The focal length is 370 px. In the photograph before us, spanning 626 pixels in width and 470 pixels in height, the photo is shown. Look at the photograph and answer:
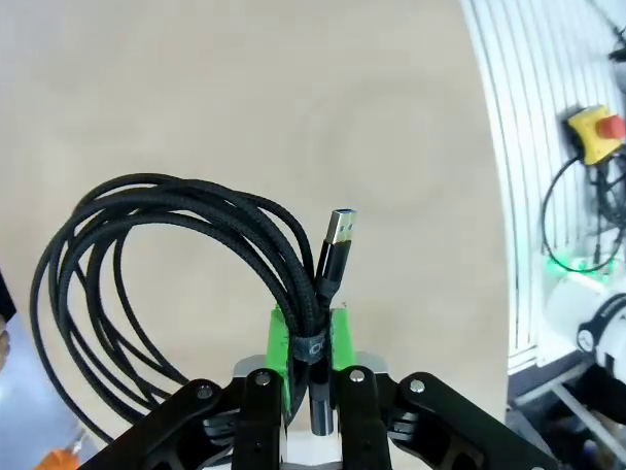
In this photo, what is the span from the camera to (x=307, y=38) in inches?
12.49

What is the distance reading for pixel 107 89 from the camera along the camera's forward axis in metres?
0.31

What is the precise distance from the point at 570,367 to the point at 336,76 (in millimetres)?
2026

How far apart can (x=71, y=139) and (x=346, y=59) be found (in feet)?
0.94

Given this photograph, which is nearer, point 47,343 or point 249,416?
point 249,416

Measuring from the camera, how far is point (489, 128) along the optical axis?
0.35 meters

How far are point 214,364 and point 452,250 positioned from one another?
0.29 m

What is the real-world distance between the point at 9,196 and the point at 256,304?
315 mm

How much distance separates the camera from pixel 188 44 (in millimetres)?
309

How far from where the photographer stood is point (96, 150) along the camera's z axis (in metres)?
0.33

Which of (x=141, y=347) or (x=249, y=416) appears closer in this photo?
(x=249, y=416)

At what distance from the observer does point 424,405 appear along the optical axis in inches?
3.70

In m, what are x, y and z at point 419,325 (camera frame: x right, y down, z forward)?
(0.121, 0.102, 0.404)

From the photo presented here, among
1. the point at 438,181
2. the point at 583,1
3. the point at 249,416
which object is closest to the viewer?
the point at 249,416

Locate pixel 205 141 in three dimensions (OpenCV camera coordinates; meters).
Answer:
(-0.101, -0.088, 0.335)

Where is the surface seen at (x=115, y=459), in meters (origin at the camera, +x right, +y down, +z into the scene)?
(-0.049, 0.056, 0.073)

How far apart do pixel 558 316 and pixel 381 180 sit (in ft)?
1.49

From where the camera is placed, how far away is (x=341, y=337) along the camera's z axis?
0.13 meters

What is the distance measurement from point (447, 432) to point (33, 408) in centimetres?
218.4

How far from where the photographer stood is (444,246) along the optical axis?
0.38 meters

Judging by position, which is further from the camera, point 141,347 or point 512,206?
point 512,206

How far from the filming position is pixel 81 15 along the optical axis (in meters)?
0.28

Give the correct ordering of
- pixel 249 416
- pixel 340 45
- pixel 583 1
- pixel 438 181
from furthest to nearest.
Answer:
pixel 583 1 → pixel 438 181 → pixel 340 45 → pixel 249 416
